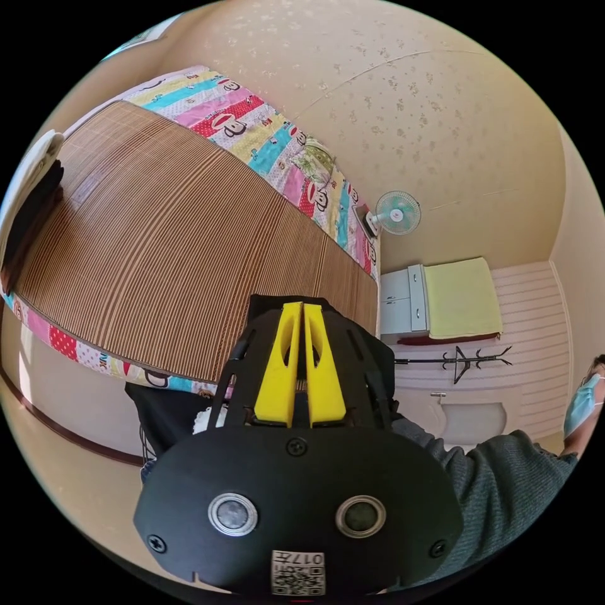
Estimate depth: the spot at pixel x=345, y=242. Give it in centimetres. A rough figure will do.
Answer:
100 centimetres
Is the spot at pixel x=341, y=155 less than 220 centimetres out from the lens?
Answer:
yep
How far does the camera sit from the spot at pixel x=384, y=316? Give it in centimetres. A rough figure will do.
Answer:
206 centimetres
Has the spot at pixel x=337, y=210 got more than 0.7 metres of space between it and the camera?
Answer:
yep
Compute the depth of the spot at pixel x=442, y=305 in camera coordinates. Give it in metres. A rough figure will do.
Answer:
1.68 metres
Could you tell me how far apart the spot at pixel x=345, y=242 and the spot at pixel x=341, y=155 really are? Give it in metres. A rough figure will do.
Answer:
0.74 metres
